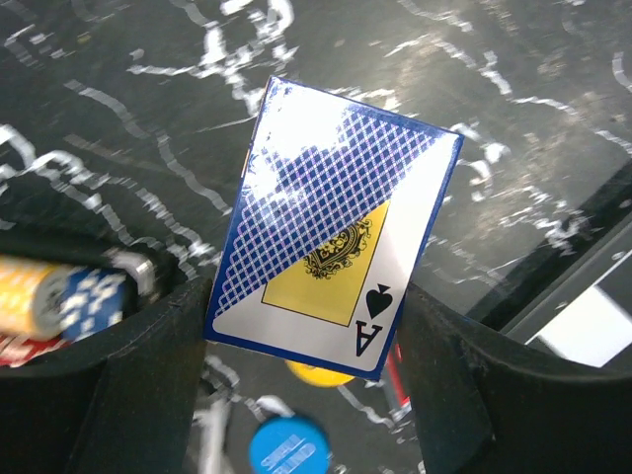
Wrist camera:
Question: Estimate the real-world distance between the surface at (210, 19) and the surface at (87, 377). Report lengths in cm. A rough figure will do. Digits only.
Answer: 20

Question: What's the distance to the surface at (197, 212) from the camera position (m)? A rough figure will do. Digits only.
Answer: 0.22

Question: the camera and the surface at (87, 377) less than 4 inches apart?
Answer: yes

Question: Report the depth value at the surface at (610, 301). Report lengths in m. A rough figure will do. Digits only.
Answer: 0.19

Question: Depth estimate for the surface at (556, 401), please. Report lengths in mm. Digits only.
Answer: 53

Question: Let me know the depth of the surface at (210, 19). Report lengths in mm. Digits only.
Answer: 202

